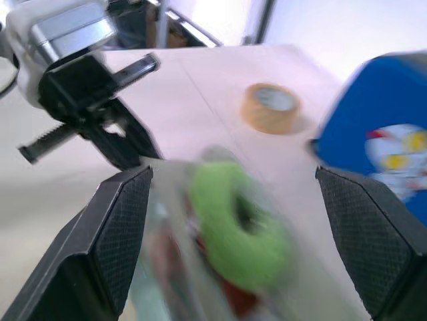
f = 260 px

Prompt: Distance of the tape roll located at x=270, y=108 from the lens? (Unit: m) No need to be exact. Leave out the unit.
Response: 0.44

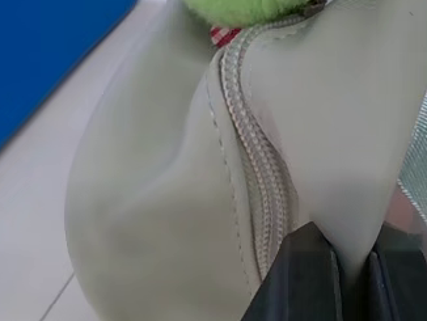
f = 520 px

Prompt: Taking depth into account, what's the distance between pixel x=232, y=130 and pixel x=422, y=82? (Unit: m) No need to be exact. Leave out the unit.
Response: 0.04

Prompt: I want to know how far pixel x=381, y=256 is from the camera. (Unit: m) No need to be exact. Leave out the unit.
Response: 0.07

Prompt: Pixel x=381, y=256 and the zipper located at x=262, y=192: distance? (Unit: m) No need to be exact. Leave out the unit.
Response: 0.03

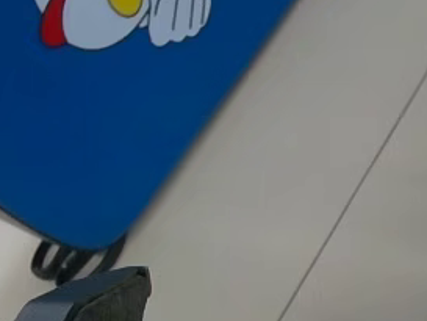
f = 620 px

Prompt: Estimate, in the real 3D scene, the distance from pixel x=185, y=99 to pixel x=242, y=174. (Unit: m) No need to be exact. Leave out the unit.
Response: 0.05

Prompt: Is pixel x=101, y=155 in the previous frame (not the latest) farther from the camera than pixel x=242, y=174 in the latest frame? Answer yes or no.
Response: no

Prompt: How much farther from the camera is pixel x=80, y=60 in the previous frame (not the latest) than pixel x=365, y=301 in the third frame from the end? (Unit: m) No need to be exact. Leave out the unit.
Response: 0.34

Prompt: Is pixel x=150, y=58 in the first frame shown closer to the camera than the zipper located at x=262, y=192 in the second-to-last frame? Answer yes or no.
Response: no

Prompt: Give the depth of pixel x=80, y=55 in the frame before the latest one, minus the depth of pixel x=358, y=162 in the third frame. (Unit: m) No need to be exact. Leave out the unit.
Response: 0.12

